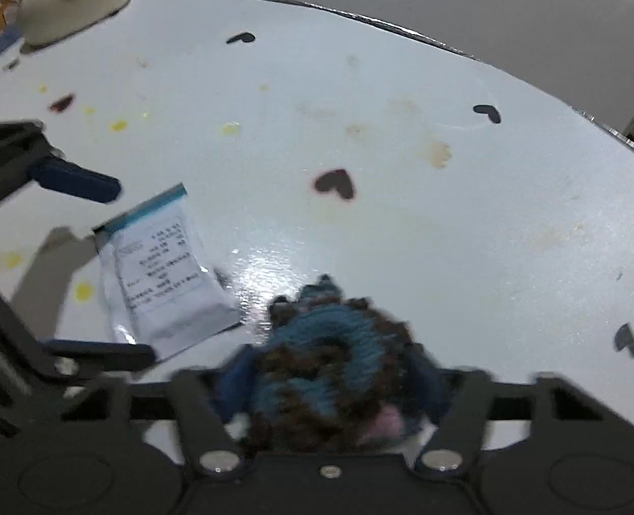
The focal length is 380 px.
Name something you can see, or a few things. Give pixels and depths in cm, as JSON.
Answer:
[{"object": "sachet", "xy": [163, 282], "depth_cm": 19.8}, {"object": "cream domed container", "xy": [71, 2], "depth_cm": 33.7}]

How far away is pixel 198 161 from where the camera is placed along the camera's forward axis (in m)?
0.254

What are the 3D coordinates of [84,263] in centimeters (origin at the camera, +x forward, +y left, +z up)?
(21.1, 14.9, -0.4)

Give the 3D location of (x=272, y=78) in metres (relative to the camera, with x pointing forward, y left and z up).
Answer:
(0.309, 0.040, 0.159)

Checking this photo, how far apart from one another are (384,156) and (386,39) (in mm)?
190

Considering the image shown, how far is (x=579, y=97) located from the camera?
768 millimetres

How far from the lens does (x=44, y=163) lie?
162 millimetres

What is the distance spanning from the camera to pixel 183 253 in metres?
0.212

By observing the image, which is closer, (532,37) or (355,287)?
(355,287)

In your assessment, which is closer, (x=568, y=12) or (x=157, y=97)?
(x=157, y=97)

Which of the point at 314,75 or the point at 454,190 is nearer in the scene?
the point at 454,190

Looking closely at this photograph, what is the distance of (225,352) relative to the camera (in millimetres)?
189

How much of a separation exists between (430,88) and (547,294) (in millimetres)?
212

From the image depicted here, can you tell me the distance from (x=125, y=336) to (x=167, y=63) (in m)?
0.276

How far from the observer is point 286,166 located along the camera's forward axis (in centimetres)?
25.4

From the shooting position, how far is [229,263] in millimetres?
215

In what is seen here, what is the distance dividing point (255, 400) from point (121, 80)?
0.337m

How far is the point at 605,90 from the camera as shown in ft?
2.313
